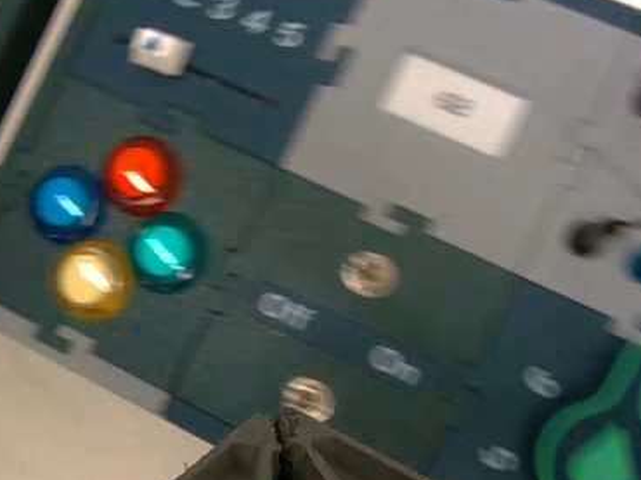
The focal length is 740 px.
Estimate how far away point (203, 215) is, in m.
0.297
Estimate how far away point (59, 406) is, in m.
0.393
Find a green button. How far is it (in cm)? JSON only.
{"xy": [167, 252], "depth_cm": 28.9}
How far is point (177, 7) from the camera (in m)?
0.302
